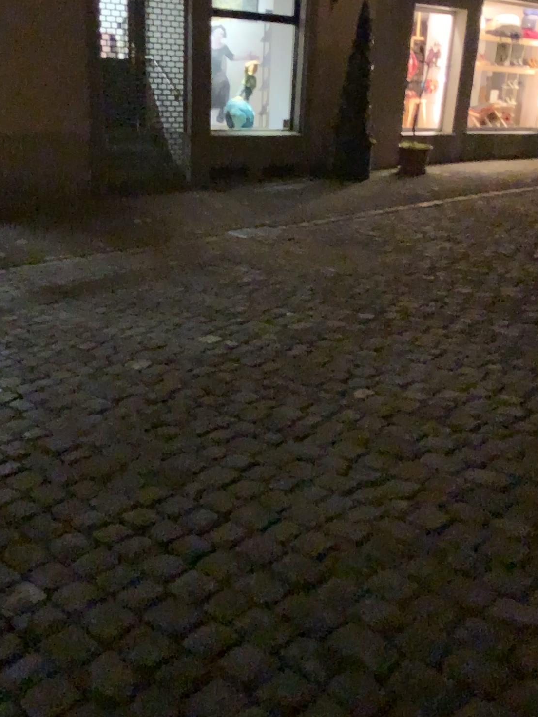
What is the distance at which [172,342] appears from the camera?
175 inches

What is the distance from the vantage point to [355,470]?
112 inches

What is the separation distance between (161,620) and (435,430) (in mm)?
1530

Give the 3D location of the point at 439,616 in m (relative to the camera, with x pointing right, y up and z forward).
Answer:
(0.45, -0.69, 2.04)

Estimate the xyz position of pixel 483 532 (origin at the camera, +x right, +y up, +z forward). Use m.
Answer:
(0.68, -0.55, 2.43)

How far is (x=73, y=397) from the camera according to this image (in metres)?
3.68

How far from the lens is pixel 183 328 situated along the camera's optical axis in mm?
4714

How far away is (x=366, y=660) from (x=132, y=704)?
1.88 feet

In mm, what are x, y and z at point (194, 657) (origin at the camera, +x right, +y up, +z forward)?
(-188, -755, 1926)

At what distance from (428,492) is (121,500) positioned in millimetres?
1076

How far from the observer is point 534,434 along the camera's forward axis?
310cm

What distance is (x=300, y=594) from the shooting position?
2149mm

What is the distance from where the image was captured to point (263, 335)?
453cm

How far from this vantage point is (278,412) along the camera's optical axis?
341cm

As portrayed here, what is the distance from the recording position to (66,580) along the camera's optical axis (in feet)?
7.37

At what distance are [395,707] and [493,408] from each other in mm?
1857
